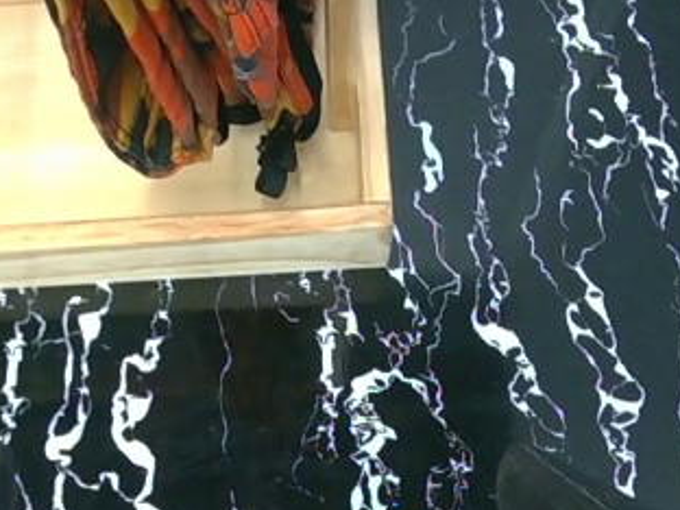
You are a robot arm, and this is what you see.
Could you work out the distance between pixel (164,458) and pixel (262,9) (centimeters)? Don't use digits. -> twenty-six centimetres
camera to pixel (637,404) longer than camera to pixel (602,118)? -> no
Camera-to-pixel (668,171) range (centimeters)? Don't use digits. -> fifty-six centimetres
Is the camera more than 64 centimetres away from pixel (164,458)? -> no
